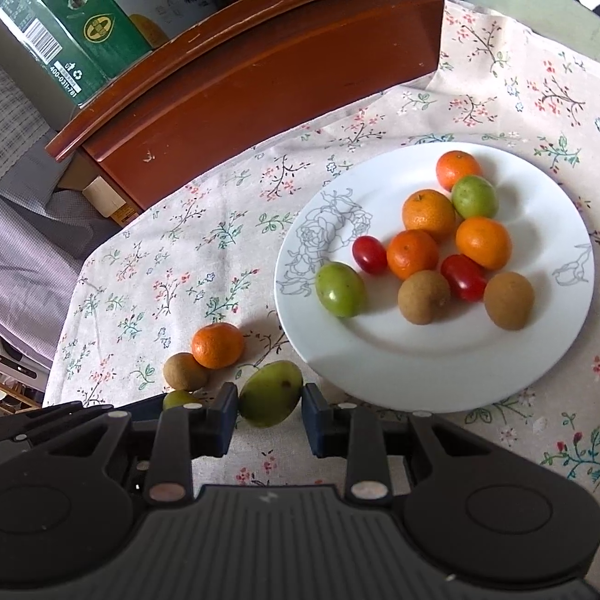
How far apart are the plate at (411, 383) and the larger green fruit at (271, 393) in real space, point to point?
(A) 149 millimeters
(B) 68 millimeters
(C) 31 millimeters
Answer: (B) 68 millimeters
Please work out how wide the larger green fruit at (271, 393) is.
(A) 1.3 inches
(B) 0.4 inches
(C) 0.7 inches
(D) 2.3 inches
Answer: (A) 1.3 inches
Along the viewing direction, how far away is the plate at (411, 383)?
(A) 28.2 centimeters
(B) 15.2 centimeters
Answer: (B) 15.2 centimeters
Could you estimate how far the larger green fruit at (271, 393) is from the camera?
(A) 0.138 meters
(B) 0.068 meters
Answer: (A) 0.138 meters
